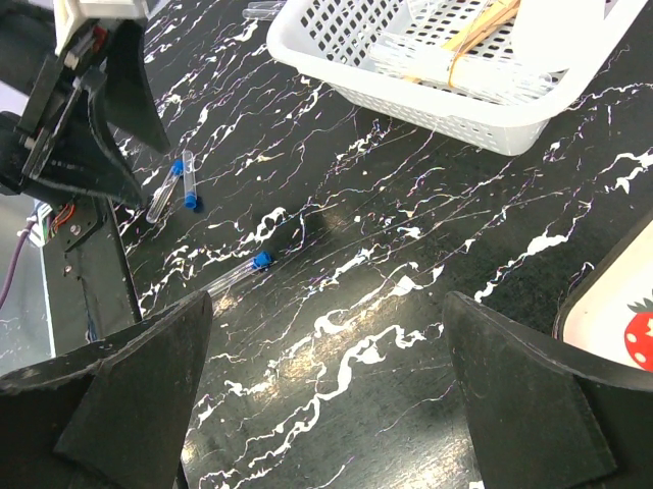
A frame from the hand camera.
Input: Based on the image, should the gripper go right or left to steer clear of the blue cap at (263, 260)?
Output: right
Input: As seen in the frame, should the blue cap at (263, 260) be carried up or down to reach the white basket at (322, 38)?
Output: up
